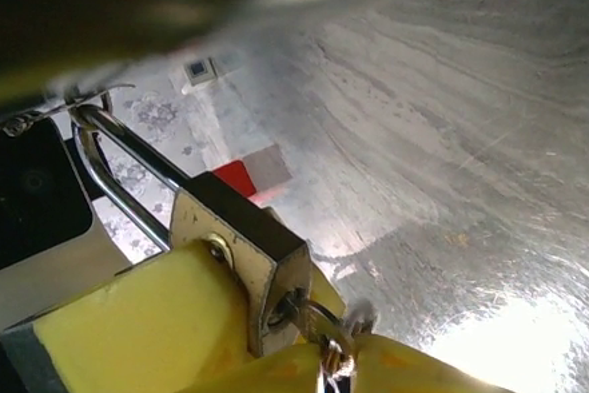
Would a coin placed midway between the key at 330,345 and the padlock at 237,242 be on the left of the padlock at 237,242 in the photo?
Answer: no
Zoomed in at the top of this image and scrolling down, which of the padlock at 237,242 or the key at 330,345 comes into view first?
Answer: the padlock
If the arm adds an item to the right end of the row formed by the padlock at 237,242 and the key at 330,345, which one does it go next to, the key at 330,345 or the padlock at 237,242?
Answer: the key
